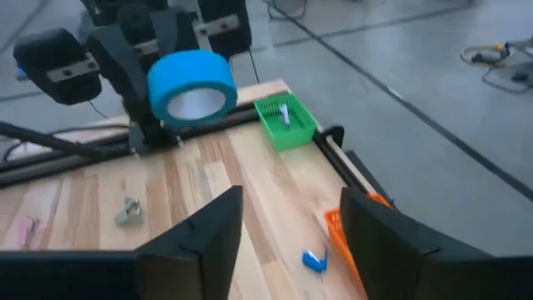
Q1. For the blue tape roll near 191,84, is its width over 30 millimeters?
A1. Yes.

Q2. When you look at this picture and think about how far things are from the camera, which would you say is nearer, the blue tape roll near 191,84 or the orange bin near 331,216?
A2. That's the blue tape roll.

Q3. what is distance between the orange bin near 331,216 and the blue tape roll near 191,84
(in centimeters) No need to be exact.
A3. It's about 36 centimeters.

